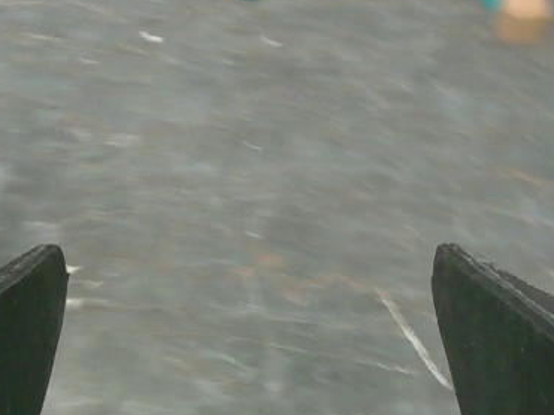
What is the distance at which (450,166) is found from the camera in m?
0.450

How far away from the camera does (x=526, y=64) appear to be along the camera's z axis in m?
0.482

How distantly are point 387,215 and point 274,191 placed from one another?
7.9 cm

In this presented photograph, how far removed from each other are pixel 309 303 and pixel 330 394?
57 millimetres

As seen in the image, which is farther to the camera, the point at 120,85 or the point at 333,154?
the point at 120,85

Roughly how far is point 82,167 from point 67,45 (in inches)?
4.75

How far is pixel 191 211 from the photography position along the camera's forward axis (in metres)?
0.447

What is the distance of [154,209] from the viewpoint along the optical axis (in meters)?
0.450

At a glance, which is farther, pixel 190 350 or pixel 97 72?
pixel 97 72

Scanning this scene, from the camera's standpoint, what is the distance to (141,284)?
1.399 feet

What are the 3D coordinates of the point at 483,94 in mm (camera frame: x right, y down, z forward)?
(150, -83, 473)

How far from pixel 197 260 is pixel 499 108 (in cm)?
24.1

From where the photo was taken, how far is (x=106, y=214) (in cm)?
45.1

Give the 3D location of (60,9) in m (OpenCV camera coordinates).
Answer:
(-0.185, -0.169, 0.538)

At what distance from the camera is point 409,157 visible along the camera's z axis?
45.5 centimetres

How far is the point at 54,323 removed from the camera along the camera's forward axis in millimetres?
141

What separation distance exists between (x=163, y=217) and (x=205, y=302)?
69 mm

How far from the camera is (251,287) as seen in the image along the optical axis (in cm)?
42.1

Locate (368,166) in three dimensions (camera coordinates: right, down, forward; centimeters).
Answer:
(6.3, -2.9, 45.4)

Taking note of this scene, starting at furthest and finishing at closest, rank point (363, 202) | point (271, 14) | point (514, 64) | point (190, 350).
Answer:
1. point (271, 14)
2. point (514, 64)
3. point (363, 202)
4. point (190, 350)

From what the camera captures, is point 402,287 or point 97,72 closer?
point 402,287

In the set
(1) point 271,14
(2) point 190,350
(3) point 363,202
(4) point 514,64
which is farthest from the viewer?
(1) point 271,14

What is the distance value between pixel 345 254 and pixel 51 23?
0.319m
